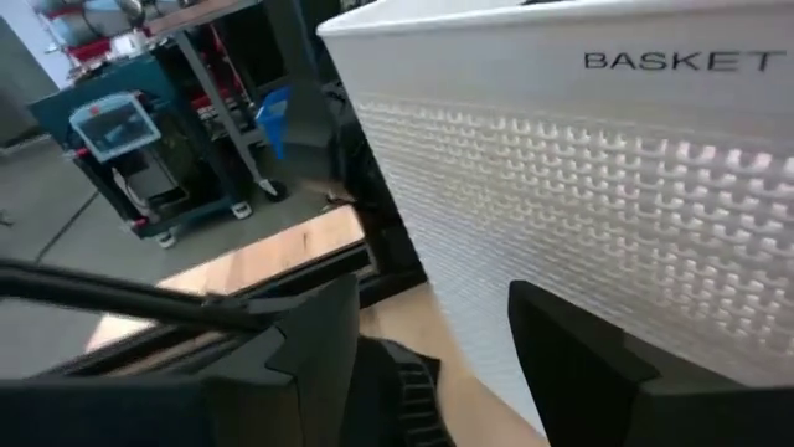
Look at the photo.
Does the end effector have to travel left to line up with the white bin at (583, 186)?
No

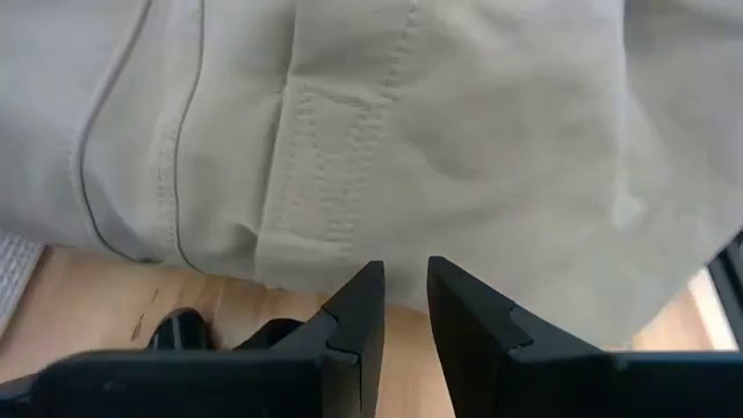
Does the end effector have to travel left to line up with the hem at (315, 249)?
Yes

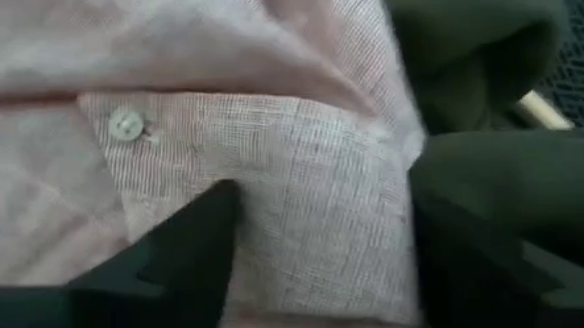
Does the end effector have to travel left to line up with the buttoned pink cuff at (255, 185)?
Yes

